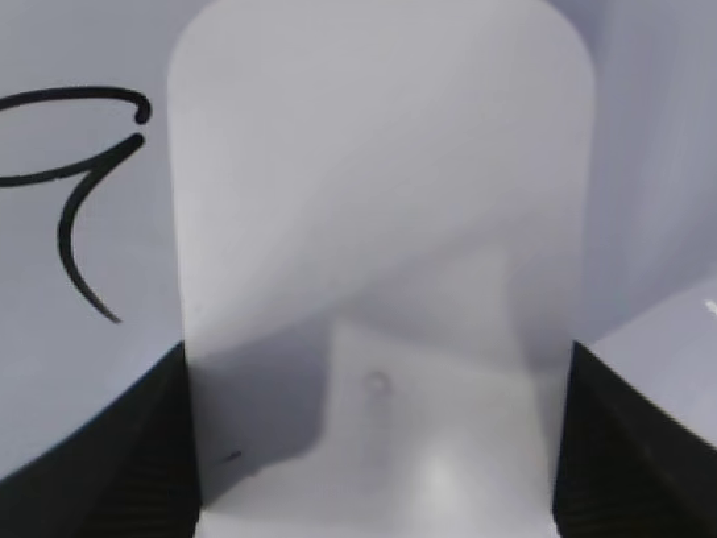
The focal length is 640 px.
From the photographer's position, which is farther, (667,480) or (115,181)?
(115,181)

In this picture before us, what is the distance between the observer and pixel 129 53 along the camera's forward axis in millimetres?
116

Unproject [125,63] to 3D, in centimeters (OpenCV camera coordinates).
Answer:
(-4.1, -3.7, 11.6)

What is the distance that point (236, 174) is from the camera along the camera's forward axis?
0.090 m

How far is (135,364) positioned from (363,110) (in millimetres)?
82

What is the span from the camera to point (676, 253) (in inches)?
4.87

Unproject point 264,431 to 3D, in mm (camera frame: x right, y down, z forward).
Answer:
(-15, 25, 103)

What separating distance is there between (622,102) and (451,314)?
5.3cm

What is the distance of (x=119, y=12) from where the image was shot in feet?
0.372

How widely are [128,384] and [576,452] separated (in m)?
0.093

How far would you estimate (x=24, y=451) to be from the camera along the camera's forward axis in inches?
5.92

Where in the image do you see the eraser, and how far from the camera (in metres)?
(378, 214), 0.091 metres

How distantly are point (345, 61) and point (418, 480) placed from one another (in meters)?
0.066

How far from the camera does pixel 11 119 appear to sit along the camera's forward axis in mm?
122

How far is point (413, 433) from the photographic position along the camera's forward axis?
10.2cm

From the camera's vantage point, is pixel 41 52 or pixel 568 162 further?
pixel 41 52

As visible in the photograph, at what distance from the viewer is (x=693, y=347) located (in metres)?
0.131

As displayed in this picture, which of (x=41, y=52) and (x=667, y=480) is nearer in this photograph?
(x=667, y=480)
